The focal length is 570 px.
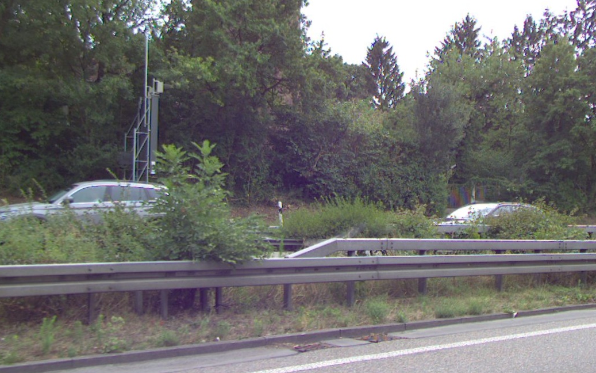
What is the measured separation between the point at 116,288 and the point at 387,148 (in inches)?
1074

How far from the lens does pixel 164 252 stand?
6.64 metres

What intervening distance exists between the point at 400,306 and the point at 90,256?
398 cm

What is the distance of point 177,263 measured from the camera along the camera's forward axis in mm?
6352

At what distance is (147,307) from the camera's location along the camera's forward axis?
6.72 m

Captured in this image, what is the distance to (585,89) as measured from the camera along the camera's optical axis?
126 ft

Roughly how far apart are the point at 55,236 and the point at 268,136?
70.0ft

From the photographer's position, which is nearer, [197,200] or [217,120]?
[197,200]

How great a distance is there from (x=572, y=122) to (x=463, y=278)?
3842 cm

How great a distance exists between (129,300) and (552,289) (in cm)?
690

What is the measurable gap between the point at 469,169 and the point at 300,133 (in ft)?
65.6

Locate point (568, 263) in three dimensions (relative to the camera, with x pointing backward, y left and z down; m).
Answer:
(-9.80, -4.74, 1.30)

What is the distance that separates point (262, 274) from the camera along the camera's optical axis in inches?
269

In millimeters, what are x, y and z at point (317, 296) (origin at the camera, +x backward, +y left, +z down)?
(-7867, -278, 1477)

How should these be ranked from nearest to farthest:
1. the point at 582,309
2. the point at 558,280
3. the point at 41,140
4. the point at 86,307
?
1. the point at 86,307
2. the point at 582,309
3. the point at 558,280
4. the point at 41,140

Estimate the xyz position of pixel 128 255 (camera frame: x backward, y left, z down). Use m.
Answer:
(-7.06, 2.11, 0.82)

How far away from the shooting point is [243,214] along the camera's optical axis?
725cm

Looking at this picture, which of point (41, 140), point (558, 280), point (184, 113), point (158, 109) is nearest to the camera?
point (558, 280)

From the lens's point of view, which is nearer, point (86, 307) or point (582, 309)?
point (86, 307)

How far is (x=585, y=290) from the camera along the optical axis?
9657 mm

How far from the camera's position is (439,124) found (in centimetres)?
3015

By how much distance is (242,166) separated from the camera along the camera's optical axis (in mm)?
28249
